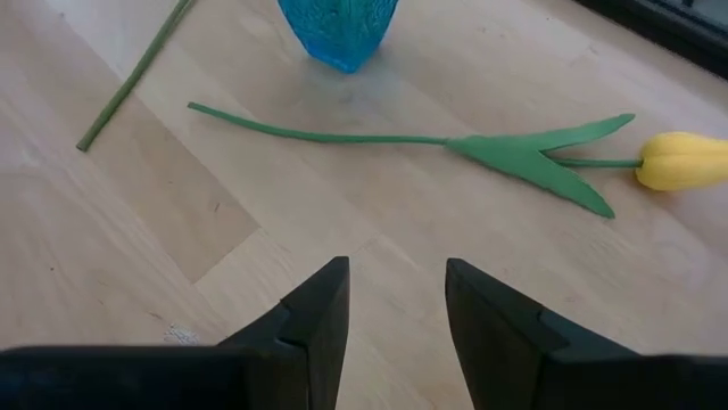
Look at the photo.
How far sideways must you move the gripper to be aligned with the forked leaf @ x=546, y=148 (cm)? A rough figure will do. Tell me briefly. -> Roughly 10 centimetres to the right for the forked leaf @ x=546, y=148.
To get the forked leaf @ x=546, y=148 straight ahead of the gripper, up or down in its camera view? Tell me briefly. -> Go up to aim at the forked leaf @ x=546, y=148.
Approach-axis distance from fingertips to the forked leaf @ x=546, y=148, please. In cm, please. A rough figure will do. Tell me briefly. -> Still 12 centimetres.
